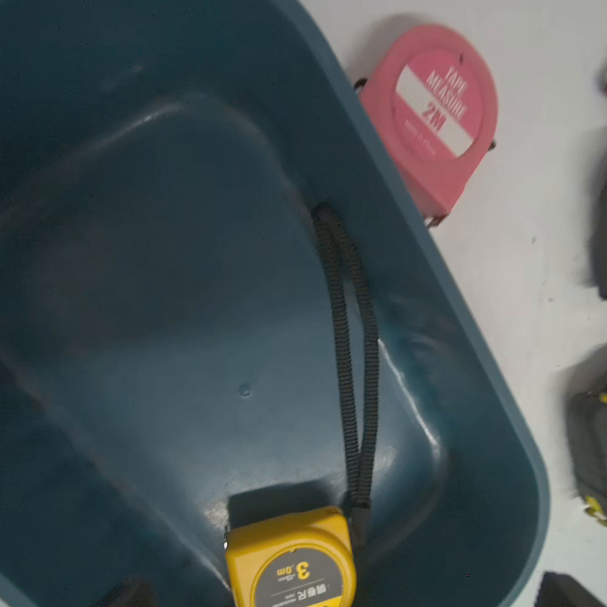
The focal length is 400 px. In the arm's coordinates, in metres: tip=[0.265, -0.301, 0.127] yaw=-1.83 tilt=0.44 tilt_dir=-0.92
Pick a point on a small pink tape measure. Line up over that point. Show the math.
Small pink tape measure: pixel (430, 91)
Where the gripper would land: (256, 432)
Gap right in the picture: about 0.077 m
Gap up in the picture: about 0.144 m
Picture right, in the arm's axes = (cos(yaw), sin(yaw)) = (cos(-1.83), sin(-1.83)) = (-0.256, -0.967)
Picture up, in the arm's axes = (-sin(yaw), cos(yaw)) = (0.967, -0.256)
Move = gap right * picture right + gap up * picture up = 0.077 * (-0.256, -0.967) + 0.144 * (0.967, -0.256) = (0.120, -0.111) m
Goal = tip + move = (0.265, -0.301) + (0.120, -0.111) = (0.385, -0.412) m
Distance to move = sqrt(0.120^2 + (-0.111)^2) = 0.163 m
Lined up before the move (within 0.02 m)? 0.163 >= 0.02, so no
